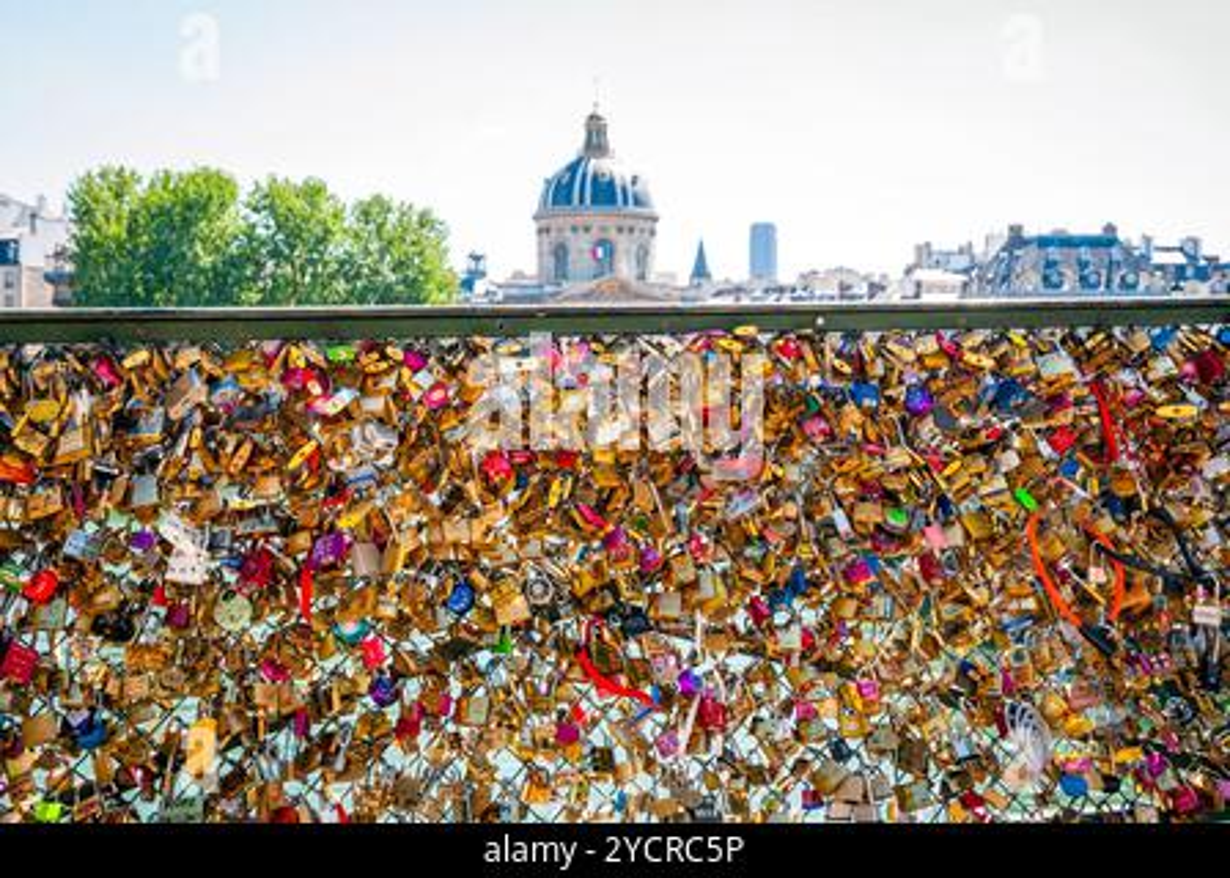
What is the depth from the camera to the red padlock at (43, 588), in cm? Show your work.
Edges: (23, 587), (58, 587)
True size parallel to the image plane ≈ 7.5 cm
Apparent size = 58 - 23 = 35 px
Focal length ≈ 1650 px
Depth = focal length * true size / apparent size = 1650 * 7.5 / 35 = 353.6 cm
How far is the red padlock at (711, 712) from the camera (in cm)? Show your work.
Edges: (708, 694), (708, 730)
True size parallel to the image plane ≈ 7.9 cm
Apparent size = 730 - 694 = 36 px
Depth = focal length * true size / apparent size = 1650 * 7.9 / 36 = 362.1 cm
